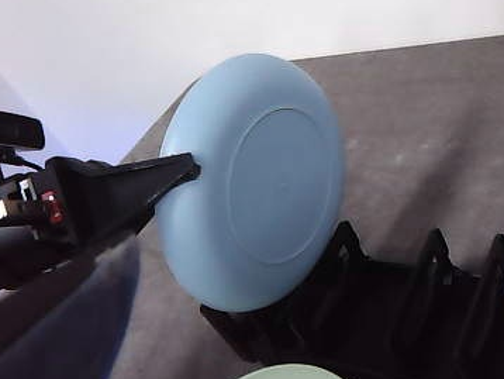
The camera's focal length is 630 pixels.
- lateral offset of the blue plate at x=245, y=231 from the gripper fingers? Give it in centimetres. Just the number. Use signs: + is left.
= 5.3
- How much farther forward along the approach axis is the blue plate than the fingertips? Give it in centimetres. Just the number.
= 25.5
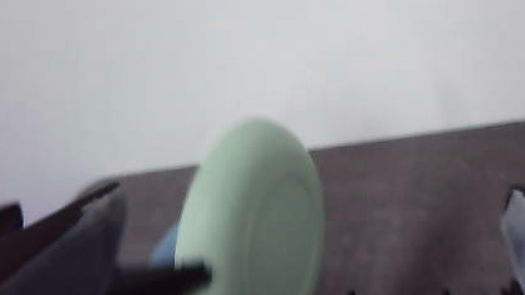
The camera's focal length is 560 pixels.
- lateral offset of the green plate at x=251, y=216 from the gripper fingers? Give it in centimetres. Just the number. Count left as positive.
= 4.3
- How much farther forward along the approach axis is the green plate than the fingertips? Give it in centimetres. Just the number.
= 21.2
